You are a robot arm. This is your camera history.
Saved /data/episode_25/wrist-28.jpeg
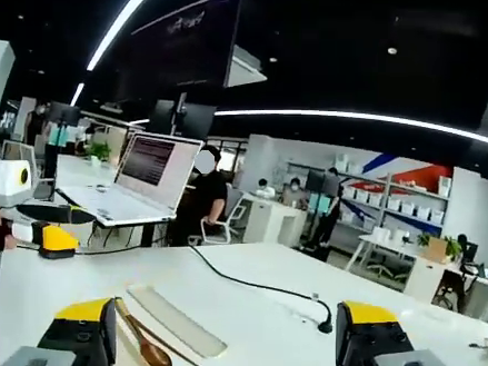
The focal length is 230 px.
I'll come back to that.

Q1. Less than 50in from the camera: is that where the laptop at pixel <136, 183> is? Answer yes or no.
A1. Yes

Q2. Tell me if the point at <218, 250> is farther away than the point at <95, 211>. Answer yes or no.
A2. Yes

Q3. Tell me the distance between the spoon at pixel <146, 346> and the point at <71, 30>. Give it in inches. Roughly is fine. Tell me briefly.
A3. Just about 166in.

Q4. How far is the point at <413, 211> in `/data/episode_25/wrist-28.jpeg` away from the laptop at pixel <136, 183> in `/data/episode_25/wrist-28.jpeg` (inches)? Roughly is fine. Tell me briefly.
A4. About 197in, straight-line.

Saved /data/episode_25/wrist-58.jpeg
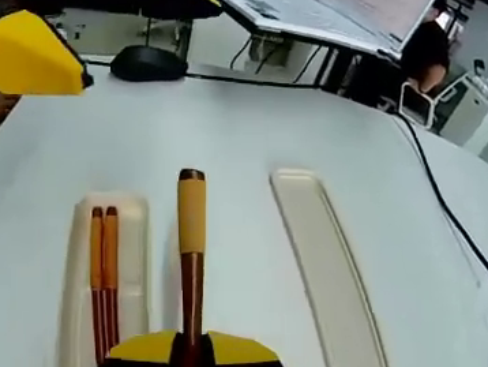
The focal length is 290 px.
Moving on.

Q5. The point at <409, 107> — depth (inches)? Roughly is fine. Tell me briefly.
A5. Maybe 66in.

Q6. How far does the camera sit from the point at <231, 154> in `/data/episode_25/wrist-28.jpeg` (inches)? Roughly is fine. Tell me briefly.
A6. Depth: 239in.

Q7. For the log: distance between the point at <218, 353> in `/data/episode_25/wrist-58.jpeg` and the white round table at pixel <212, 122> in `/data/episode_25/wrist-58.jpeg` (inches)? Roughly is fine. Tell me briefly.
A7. 10in

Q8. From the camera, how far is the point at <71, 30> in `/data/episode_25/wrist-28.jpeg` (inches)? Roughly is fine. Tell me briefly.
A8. Estimated at 92in.

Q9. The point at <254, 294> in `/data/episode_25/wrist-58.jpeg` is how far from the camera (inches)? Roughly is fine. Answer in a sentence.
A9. Its depth is about 7in.

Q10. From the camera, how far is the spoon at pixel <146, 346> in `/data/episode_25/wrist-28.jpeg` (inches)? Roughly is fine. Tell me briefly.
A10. 10in.

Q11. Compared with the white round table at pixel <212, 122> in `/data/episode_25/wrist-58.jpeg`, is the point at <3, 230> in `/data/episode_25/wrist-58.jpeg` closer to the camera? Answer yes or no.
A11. Yes

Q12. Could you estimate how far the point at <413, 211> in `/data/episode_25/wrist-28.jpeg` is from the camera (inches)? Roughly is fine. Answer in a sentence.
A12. It's 152in away.

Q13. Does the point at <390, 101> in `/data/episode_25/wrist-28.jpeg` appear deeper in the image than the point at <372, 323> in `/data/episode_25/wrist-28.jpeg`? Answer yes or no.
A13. Yes

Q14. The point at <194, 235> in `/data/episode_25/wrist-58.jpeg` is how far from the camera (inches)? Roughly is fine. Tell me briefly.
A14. Maybe 6in.

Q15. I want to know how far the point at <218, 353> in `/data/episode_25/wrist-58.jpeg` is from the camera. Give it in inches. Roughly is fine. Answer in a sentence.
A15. I'd say 3in.

